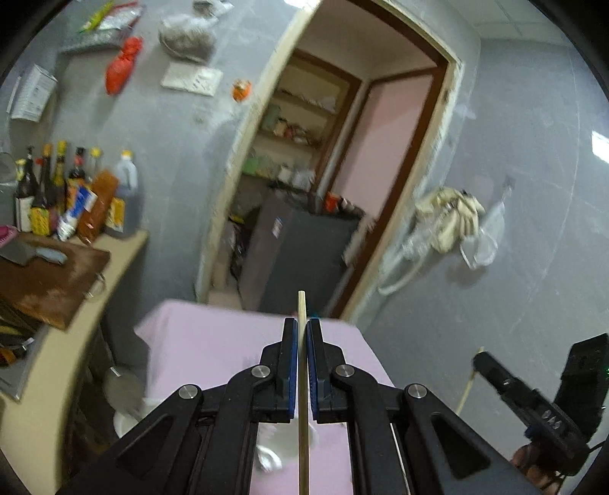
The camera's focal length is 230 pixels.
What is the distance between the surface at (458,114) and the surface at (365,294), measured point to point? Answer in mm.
1000 mm

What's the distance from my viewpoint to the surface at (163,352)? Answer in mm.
330 mm

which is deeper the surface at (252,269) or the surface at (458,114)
the surface at (252,269)

